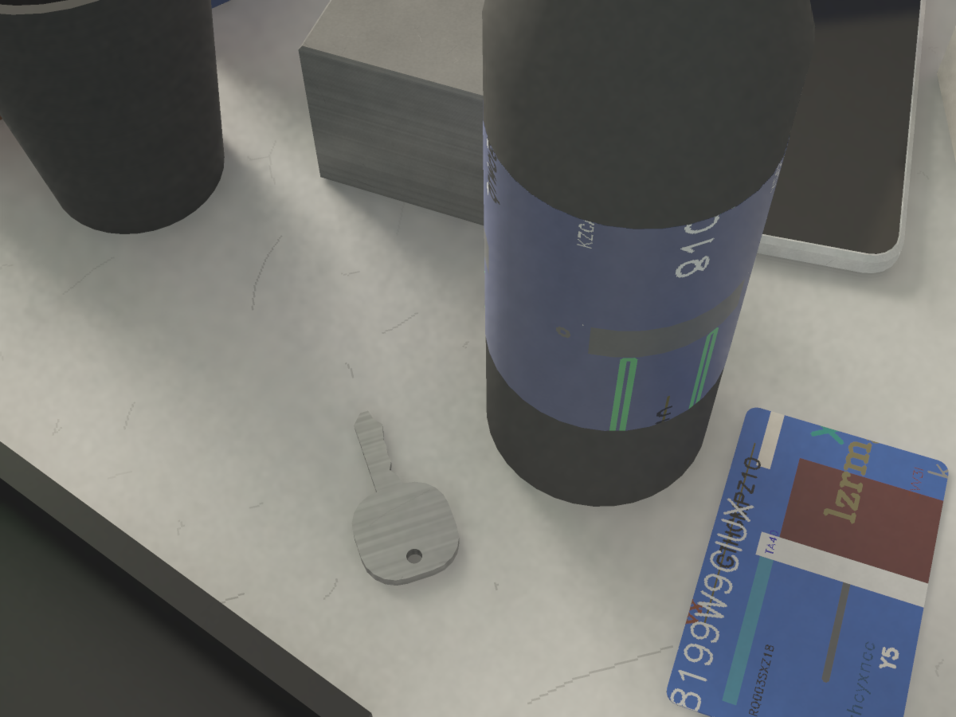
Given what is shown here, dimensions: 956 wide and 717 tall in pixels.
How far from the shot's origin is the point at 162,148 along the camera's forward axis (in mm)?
353

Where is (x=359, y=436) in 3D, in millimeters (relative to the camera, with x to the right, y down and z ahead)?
(-31, 21, 340)

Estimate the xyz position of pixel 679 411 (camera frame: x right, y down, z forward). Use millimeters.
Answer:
(47, 12, 299)

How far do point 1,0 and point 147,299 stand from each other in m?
0.092

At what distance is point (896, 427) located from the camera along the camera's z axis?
343 mm

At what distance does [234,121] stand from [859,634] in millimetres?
241

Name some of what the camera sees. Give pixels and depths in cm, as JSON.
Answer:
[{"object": "card", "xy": [811, 577], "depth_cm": 32.0}]

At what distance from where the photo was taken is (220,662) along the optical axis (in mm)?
307

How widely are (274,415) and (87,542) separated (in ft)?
0.211

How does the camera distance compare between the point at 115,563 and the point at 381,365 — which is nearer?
the point at 115,563

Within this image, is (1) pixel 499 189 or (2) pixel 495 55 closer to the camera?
(2) pixel 495 55

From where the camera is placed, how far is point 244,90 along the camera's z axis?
0.413 metres

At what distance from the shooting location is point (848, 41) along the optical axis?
411mm

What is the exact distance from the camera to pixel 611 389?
28.2 cm

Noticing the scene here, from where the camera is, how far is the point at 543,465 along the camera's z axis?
322 mm

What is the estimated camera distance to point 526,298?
0.268 meters

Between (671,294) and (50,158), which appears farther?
(50,158)

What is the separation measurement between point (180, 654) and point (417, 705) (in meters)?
0.058
